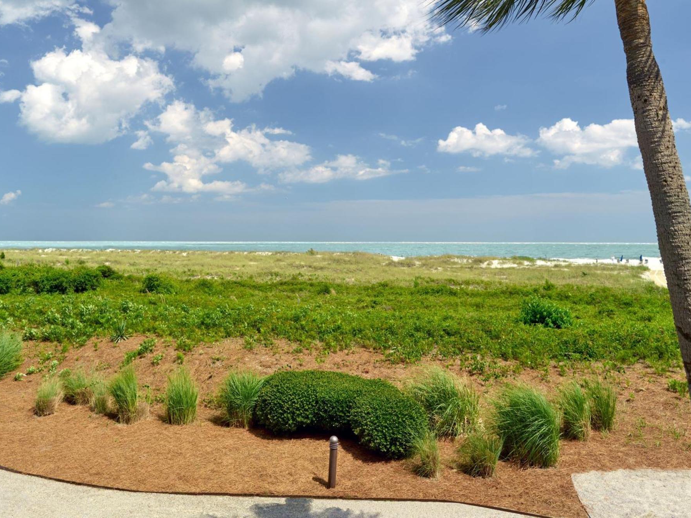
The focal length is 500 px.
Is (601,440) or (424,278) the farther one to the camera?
(424,278)

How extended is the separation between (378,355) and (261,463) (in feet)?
13.5

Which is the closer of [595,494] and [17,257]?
[595,494]

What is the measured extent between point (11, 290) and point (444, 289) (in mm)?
15353

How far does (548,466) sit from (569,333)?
5.46 meters

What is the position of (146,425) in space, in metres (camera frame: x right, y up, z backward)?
(-2.93, -2.45, -7.33)

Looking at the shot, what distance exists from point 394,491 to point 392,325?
593 cm

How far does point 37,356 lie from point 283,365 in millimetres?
5354

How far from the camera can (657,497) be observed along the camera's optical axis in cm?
528

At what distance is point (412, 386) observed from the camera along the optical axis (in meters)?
7.45

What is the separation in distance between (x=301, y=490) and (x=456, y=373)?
169 inches

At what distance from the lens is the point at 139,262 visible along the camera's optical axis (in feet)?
168

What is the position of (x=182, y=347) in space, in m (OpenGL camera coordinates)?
(-3.27, -1.79, -10.00)

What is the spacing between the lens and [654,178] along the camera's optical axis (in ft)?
12.1

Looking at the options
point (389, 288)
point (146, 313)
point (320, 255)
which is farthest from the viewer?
point (320, 255)

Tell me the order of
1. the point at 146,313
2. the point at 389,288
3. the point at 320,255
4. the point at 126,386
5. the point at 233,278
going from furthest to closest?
the point at 320,255
the point at 233,278
the point at 389,288
the point at 146,313
the point at 126,386

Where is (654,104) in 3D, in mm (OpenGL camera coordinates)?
(2303, 1153, -3756)

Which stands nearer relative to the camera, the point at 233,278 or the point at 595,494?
the point at 595,494

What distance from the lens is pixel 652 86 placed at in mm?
3783

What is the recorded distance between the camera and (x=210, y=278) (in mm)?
30395

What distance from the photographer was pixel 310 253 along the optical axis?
68335mm

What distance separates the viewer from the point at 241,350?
32.2ft

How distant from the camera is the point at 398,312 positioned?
13.4 meters
